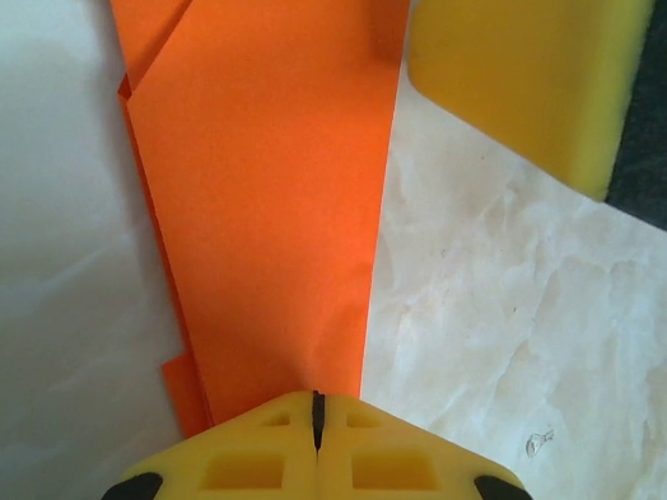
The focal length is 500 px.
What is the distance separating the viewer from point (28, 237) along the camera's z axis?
0.223ft

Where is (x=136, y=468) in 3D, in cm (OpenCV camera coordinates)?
(-2.6, 2.9, 6.5)

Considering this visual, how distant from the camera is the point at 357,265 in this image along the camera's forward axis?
10.1 centimetres

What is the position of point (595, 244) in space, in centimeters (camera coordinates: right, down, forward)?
(8.4, -0.2, 16.4)

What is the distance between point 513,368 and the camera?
139 millimetres

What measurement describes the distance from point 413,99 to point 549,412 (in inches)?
3.98

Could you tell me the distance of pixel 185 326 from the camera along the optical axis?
0.08 m

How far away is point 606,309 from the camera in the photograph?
17.0 centimetres

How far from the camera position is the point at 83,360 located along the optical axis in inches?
2.87

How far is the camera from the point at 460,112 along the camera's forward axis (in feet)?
0.26

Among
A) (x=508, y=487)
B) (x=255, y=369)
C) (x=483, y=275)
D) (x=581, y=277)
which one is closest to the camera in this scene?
(x=508, y=487)

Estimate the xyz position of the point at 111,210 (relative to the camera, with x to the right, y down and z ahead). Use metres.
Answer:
(-0.034, -0.006, 0.075)

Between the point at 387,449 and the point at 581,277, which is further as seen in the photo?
the point at 581,277

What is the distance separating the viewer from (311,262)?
0.308 ft

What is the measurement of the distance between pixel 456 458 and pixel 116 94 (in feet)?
0.24

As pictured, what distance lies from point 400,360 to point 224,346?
4.4 cm

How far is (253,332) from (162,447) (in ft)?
0.08

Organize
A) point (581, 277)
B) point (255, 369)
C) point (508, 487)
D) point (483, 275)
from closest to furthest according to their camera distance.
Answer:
point (508, 487) → point (255, 369) → point (483, 275) → point (581, 277)

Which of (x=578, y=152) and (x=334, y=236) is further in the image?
(x=334, y=236)

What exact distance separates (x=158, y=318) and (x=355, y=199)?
0.143 feet

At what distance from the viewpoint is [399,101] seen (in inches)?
4.33

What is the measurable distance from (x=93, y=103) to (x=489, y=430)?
0.12 meters
